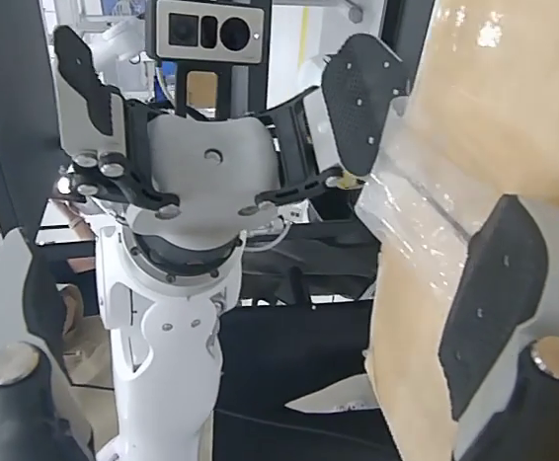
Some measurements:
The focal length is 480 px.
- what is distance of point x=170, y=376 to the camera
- Roughly 35.5 cm from the viewpoint.
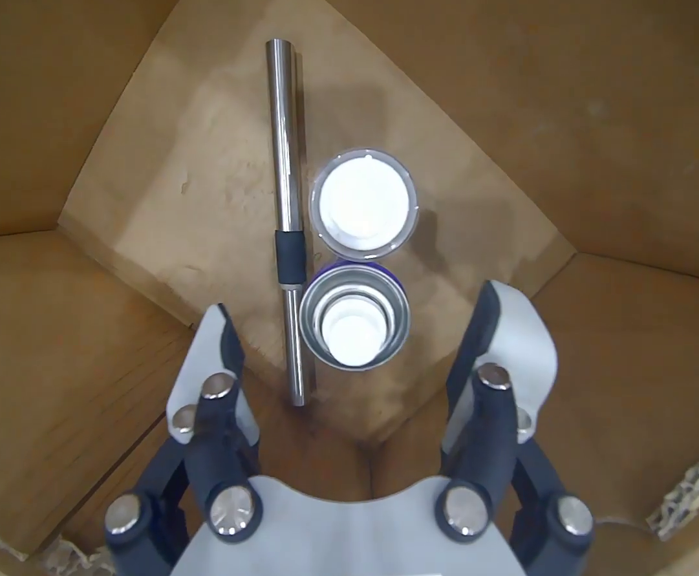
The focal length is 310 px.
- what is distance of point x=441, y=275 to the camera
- Roughly 21.0 cm from the viewpoint.
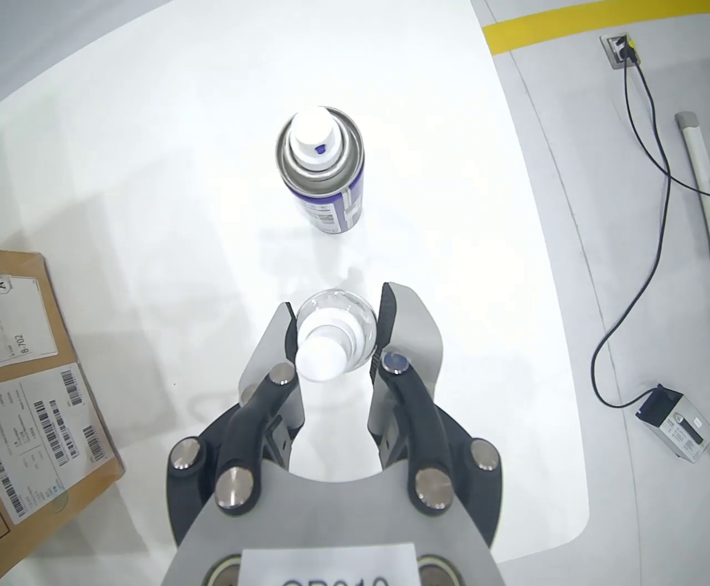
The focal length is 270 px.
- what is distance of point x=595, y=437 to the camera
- Roughly 74.9 cm from the viewpoint.
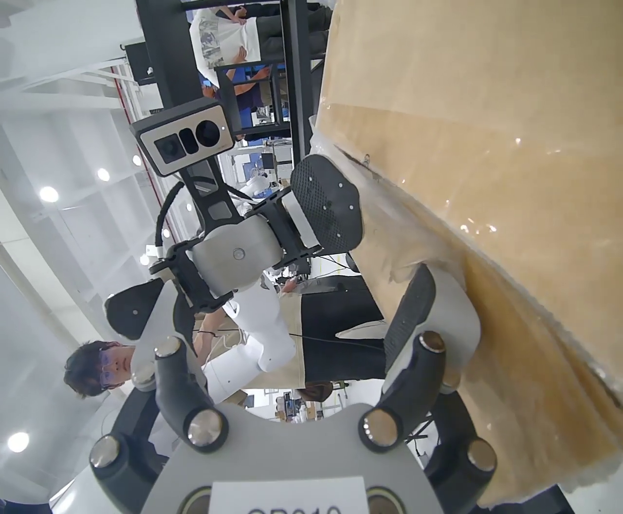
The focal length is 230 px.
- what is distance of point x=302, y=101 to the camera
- Roughly 57.6 cm from the viewpoint.
